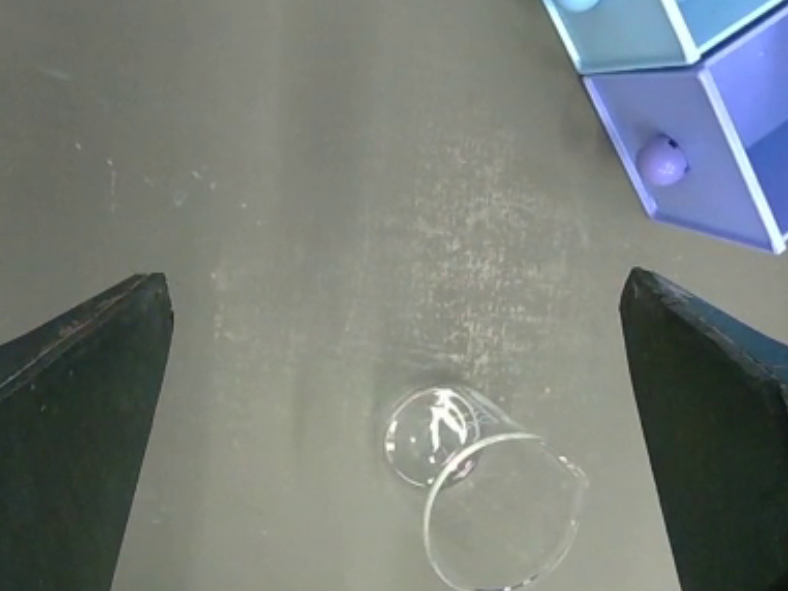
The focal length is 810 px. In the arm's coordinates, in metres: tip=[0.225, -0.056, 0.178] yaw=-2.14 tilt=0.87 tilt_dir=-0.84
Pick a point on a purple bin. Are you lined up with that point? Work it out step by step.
Purple bin: at (764, 116)
Spot straight below the gripper: (270, 225)
Offset right in the picture ≈ 0.221 m
Offset up in the picture ≈ 0.042 m
Picture right, in the arm's axes = (cos(yaw), sin(yaw)) = (cos(-2.14), sin(-2.14)) = (-0.539, -0.842)
Picture up, in the arm's axes = (-sin(yaw), cos(yaw)) = (0.842, -0.539)
Move = offset right × picture right + offset up × picture up = 0.221 × (-0.539, -0.842) + 0.042 × (0.842, -0.539) = (-0.084, -0.209) m
New position = tip + move = (0.225, -0.056) + (-0.084, -0.209) = (0.141, -0.265) m
Distance to move = √((-0.084)² + (-0.209)²) = 0.225 m
Lined up (within 0.02 m)? 0.225 ≥ 0.02, so no
